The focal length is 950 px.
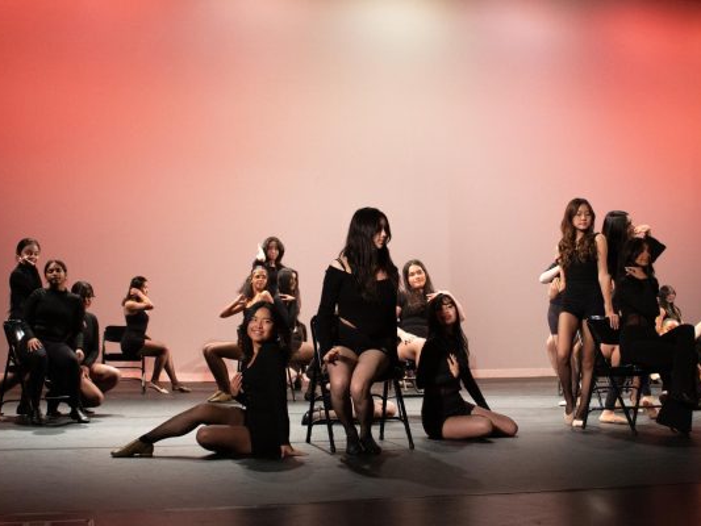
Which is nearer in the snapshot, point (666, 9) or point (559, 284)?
point (559, 284)

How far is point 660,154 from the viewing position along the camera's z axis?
434 inches

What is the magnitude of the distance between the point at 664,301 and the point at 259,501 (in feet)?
20.2

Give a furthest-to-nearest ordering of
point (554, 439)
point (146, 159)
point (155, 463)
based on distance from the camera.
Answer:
point (146, 159) > point (554, 439) > point (155, 463)

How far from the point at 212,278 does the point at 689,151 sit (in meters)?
5.75

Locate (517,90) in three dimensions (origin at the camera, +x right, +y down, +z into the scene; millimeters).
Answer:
(1843, -1908, 10546)

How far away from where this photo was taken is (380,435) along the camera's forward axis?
5.44 m

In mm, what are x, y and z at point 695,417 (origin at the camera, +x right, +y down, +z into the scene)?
(2304, 1034, 6412)

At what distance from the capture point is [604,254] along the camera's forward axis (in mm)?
5818

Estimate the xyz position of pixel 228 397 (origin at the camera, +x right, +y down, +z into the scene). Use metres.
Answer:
(-0.95, 1.05, 7.40)

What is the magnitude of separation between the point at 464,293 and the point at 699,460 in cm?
567

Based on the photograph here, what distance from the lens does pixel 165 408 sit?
7.18 metres

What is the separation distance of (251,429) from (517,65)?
23.1ft

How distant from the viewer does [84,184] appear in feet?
30.9

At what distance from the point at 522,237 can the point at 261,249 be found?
11.9 ft

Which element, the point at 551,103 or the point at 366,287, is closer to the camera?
the point at 366,287

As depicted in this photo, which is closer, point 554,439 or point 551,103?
point 554,439

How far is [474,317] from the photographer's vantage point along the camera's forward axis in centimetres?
1025

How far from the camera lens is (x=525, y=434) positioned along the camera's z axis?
556cm

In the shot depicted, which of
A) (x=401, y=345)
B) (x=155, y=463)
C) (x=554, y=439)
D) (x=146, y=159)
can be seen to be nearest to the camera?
(x=155, y=463)

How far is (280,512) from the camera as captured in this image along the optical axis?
3.39m

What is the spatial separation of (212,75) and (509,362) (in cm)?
438

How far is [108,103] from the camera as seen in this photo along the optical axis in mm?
9494
